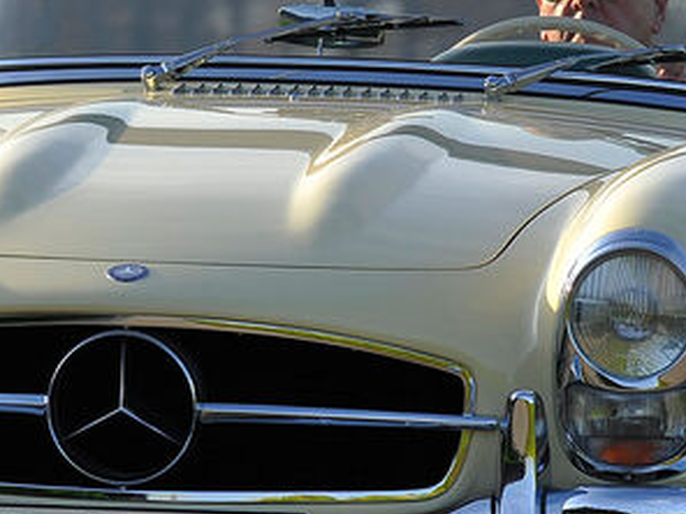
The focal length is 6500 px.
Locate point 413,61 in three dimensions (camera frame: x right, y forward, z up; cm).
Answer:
(15, 1343, 40)

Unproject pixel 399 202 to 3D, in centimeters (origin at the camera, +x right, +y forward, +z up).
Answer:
(10, 1097, 9)

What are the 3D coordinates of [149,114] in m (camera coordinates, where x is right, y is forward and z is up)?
(-0.37, 12.30, 0.27)

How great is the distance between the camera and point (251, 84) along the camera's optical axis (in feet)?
43.0

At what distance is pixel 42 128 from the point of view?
11824mm

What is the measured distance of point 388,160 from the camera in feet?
37.0

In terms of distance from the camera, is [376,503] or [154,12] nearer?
[376,503]

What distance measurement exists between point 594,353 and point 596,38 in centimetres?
367

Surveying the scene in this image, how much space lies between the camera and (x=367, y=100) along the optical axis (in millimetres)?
12755

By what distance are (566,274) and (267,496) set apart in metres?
0.60

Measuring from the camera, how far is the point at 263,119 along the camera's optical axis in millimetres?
12195

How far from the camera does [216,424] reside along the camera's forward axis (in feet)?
34.7

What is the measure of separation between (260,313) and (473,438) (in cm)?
40

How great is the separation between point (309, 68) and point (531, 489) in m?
3.00

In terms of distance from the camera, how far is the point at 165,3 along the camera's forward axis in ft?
47.9

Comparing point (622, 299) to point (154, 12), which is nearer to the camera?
point (622, 299)

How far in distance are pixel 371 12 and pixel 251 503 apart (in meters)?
3.47

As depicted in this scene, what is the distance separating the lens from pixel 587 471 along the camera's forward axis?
10.5 meters

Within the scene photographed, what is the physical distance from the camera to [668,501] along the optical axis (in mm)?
10373

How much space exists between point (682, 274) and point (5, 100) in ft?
9.82
